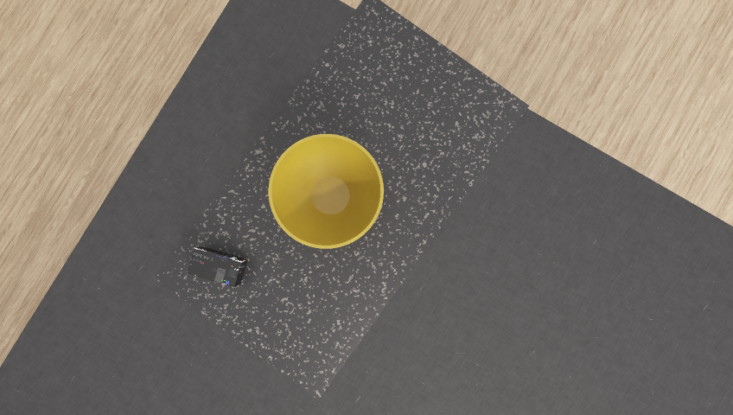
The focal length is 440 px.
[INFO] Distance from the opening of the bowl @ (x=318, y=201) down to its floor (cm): 8.1
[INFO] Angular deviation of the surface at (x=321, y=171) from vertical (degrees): 45
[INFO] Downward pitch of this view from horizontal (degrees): 87
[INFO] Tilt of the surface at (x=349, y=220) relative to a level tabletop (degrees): 51
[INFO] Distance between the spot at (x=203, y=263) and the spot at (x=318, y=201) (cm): 20.1
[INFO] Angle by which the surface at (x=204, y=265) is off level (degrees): 0
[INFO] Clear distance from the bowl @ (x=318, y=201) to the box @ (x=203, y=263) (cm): 9.4
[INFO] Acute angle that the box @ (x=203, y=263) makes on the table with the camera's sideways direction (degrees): 16
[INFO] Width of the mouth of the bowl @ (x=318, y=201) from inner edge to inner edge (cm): 15.8
